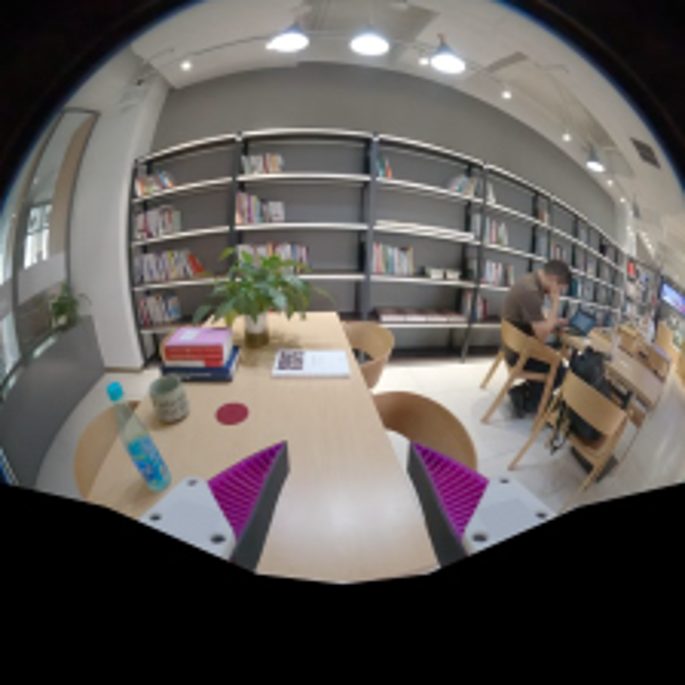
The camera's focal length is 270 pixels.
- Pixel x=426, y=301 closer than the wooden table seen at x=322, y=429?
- No.
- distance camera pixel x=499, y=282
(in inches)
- 97.5in.
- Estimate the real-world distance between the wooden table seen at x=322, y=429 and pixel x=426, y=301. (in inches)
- 90.3in.
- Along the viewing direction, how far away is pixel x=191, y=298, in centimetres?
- 229.9cm.
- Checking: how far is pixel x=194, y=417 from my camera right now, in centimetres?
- 59.1cm.
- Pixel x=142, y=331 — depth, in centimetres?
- 202.2cm.
